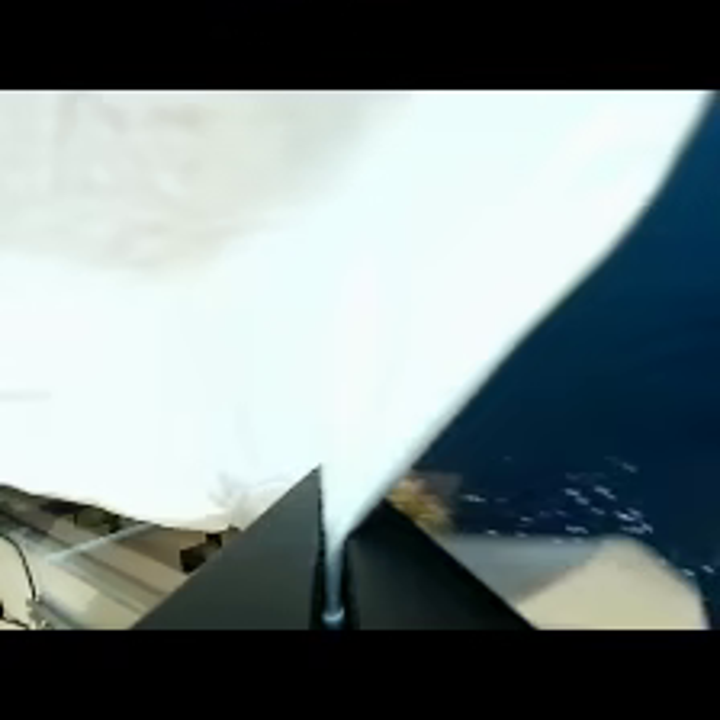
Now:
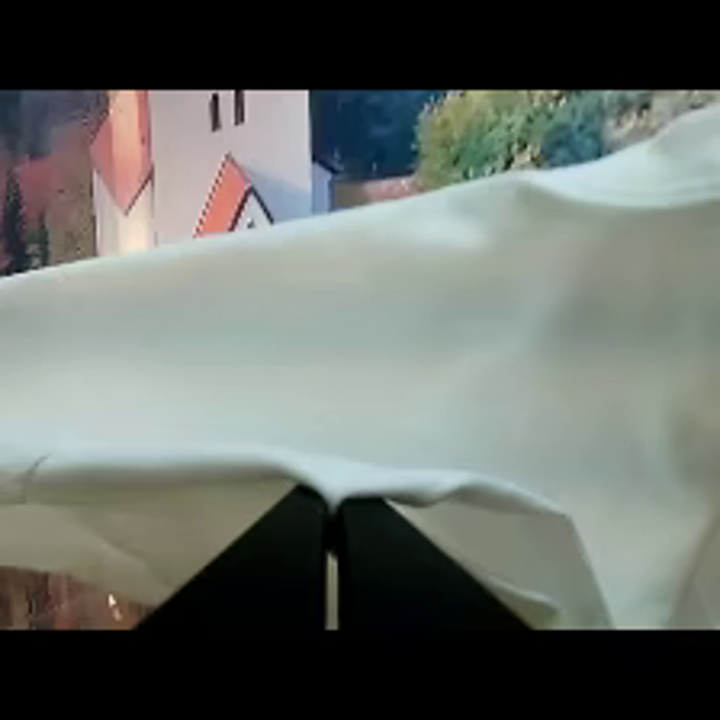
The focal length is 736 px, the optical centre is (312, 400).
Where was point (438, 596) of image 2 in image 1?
on the gripper
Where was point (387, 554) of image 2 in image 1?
on the gripper
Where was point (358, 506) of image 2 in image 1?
on the gripper
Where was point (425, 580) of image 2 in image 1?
on the gripper
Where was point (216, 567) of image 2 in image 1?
on the gripper
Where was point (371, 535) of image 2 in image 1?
on the gripper
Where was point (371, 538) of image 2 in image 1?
on the gripper
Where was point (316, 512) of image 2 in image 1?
on the gripper
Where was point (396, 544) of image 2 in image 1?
on the gripper
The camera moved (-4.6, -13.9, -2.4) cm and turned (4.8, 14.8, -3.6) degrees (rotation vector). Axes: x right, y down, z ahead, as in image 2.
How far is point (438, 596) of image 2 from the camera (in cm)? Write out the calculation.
Same point in image 1: it moves with the camera, so can't triangulate
Depth by eye: about 10.6 cm
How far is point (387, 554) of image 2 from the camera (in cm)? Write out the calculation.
Same point in image 1: it moves with the camera, so can't triangulate
Depth by eye: about 12.0 cm
